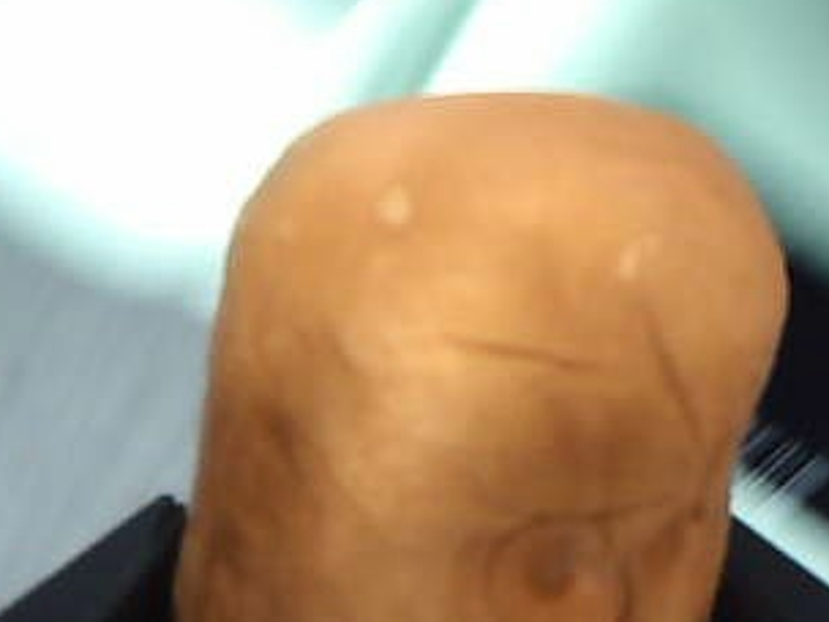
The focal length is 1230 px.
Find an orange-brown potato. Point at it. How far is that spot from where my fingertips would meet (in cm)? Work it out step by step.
Where the fingertips would meet: at (432, 537), depth: about 12.3 cm
Orange-brown potato: at (500, 312), depth: about 8.6 cm
Forward = object depth - fingertip depth = 8.6 - 12.3 = -3.7 cm
Right of the fingertips: about 0.4 cm
Down from the fingertips: about -2.5 cm
Total distance = sqrt(forward^2 + right^2 + down^2) = sqrt((-3.7)^2 + 0.4^2 + (-2.5)^2) = 4.5 cm
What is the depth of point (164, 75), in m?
0.21
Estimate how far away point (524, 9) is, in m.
0.23
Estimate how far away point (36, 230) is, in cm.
29.2
